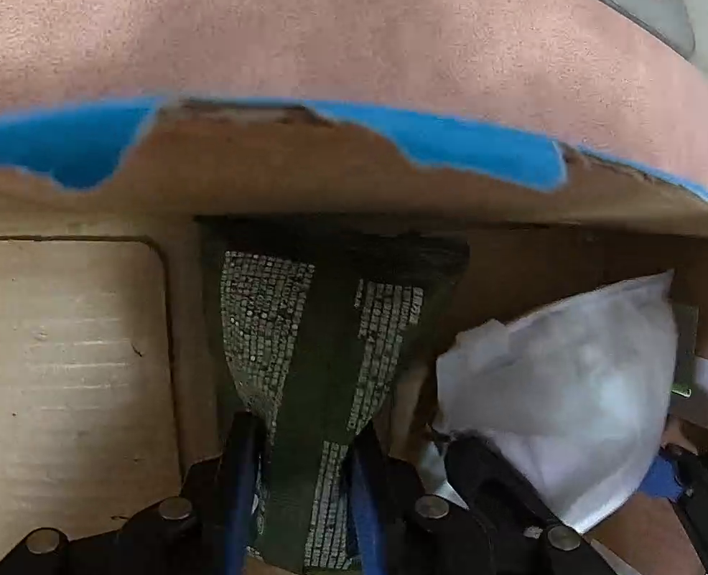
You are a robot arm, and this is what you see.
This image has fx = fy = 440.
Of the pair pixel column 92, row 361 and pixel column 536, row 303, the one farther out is pixel column 536, row 303.
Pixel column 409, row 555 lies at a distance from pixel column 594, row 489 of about 8.5 cm.
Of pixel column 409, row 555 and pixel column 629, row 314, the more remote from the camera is pixel column 629, row 314.
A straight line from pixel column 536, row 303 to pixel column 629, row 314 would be 5.4 cm long.
